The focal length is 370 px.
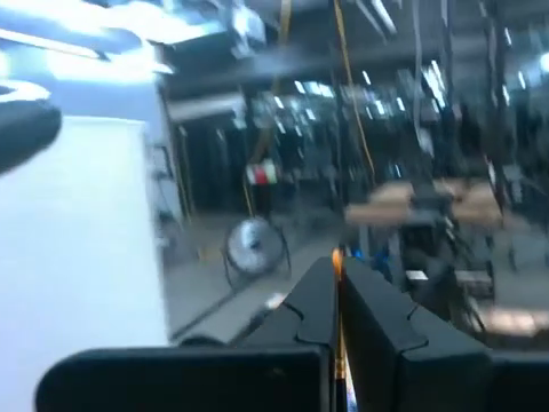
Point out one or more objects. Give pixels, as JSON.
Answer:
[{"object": "thin brush", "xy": [341, 364]}]

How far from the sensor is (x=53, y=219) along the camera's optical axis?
0.241 m

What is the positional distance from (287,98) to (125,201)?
3820 millimetres

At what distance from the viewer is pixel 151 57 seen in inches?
159.76

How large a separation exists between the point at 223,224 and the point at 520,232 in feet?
10.222

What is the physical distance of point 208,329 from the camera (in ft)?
8.585

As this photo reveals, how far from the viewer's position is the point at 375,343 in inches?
2.73

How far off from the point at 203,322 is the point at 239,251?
71.6cm

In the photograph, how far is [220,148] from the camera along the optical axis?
4381 mm

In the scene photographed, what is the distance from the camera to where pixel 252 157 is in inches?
166.12

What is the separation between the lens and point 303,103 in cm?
385.1

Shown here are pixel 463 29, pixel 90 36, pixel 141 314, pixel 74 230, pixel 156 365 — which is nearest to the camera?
pixel 156 365

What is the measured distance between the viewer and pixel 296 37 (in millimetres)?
3756

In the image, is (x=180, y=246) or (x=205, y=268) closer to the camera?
(x=205, y=268)

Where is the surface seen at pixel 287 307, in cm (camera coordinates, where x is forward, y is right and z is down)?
(7.3, 0.3, 2.0)

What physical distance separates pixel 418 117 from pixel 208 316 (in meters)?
2.518

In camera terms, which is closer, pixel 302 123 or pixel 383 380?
pixel 383 380

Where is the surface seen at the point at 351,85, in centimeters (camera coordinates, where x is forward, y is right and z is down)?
(359.9, 76.3, -118.8)
